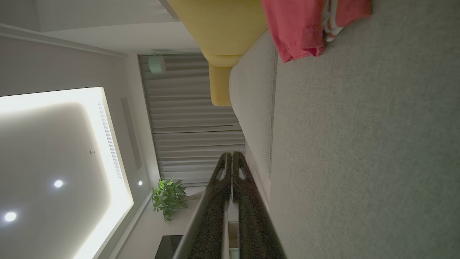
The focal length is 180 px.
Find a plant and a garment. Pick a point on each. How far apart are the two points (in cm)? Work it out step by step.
Plant: pixel (168, 194), depth ~ 337.7 cm
Garment: pixel (285, 18), depth ~ 20.0 cm
Gap across the image ~ 166.8 cm
Depth gap = 337.7 - 20.0 = 317.7 cm
Total distance = sqrt(gap across the image**2 + depth gap**2) = sqrt(166.8**2 + 317.7**2) = 358.8 cm
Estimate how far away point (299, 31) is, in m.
0.185
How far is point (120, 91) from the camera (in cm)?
322.2
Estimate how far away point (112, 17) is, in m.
1.516
